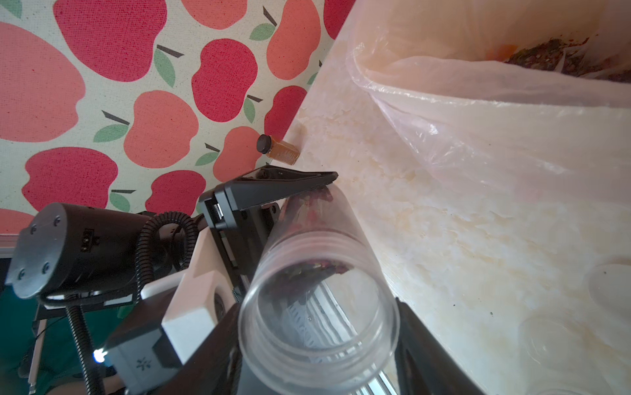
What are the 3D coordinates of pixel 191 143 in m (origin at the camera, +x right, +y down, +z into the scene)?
(-0.330, -0.116, 0.580)

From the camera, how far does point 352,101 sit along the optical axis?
50.8 centimetres

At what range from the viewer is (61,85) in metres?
0.400

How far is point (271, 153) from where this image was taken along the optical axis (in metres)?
0.545

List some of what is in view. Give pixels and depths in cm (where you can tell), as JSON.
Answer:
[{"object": "tilted jar", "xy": [317, 307]}, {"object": "small amber bottle", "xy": [280, 150], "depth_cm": 55.5}]

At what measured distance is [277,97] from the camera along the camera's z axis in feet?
2.107

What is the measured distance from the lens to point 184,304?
0.105 meters

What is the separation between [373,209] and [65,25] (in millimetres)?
604

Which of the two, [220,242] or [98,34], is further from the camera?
[98,34]

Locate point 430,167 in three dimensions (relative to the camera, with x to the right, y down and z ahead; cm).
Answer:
(8.5, -1.6, 16.6)

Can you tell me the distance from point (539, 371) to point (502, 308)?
0.065 meters

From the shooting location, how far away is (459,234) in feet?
1.099

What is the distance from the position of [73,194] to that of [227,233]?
59.1 centimetres

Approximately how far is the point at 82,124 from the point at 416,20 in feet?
2.012

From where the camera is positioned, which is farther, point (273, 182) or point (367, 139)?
point (367, 139)

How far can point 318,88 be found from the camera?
58.9 centimetres

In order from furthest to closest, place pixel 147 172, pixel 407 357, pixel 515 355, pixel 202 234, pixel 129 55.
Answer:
pixel 147 172 → pixel 129 55 → pixel 515 355 → pixel 202 234 → pixel 407 357

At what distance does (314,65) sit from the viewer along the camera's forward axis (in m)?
0.648
